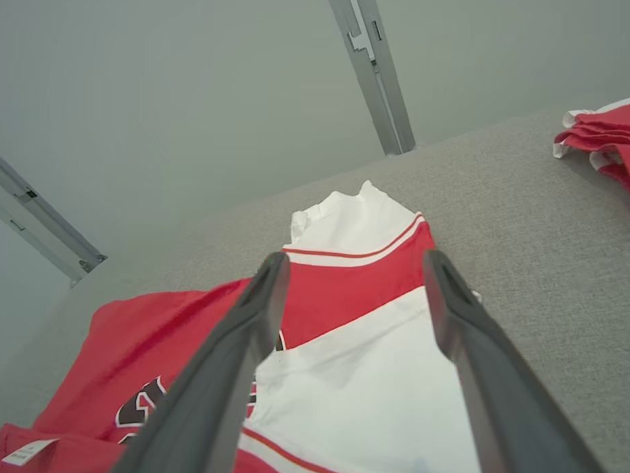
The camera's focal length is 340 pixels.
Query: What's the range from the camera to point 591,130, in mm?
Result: 247 millimetres
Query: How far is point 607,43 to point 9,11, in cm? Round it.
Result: 121 centimetres
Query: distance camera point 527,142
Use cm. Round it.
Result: 35 centimetres
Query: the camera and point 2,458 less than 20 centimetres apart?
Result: No
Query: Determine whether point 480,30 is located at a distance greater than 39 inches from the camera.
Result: No
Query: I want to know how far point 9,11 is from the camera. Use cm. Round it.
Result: 71 centimetres
